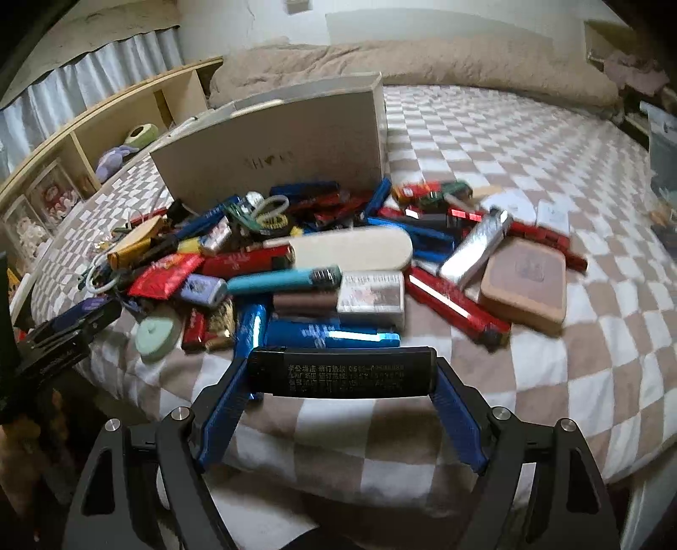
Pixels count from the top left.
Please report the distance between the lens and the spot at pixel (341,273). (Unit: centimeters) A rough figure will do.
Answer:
approximately 17 cm
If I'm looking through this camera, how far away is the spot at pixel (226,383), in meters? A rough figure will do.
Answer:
approximately 0.09 m
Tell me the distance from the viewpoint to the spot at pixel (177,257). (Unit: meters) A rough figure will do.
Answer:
approximately 0.21 m
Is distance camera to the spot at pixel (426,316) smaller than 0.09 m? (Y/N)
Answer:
N
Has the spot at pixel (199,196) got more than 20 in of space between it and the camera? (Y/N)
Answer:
N
